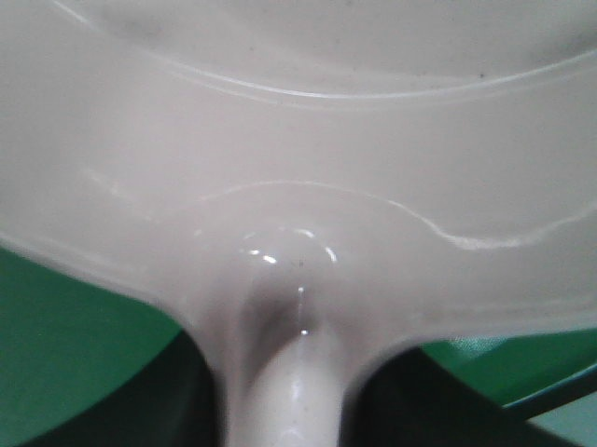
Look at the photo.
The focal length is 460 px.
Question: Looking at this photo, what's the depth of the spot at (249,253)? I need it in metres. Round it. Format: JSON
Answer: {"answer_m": 0.11}

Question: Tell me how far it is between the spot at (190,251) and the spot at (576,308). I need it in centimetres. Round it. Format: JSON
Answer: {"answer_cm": 11}

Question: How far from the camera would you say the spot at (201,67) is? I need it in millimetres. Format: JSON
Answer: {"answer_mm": 117}

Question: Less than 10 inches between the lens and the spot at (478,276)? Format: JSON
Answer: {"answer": true}

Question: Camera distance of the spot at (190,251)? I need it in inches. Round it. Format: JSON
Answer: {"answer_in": 4}

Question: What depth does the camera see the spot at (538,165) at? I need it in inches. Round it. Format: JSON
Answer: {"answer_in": 4}

